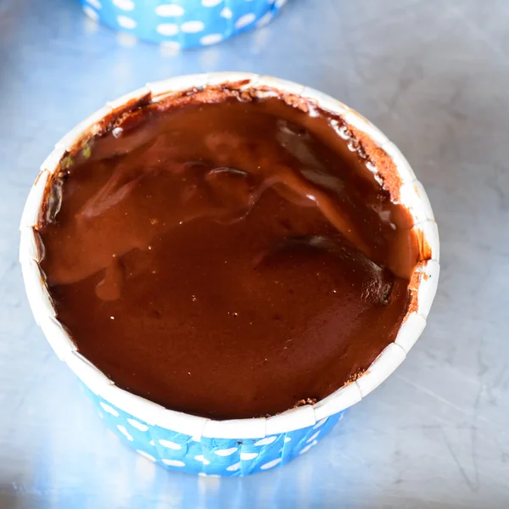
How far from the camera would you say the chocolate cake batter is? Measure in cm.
17.9 cm.

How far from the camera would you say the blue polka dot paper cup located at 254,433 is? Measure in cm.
16.7 cm.

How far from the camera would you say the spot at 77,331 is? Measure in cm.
17.4 cm.

